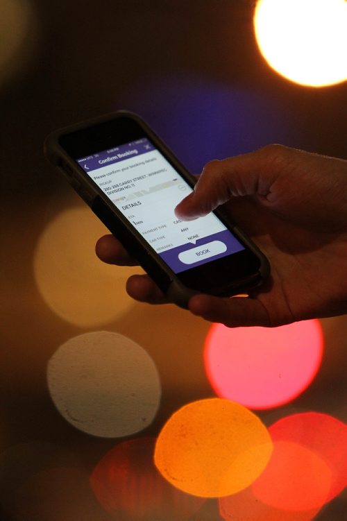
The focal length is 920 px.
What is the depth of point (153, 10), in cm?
69.5
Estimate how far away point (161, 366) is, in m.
0.57
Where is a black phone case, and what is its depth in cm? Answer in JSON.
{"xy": [123, 225], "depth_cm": 49.9}
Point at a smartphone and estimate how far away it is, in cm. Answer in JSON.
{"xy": [150, 204], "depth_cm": 51.3}
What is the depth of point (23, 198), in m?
0.63
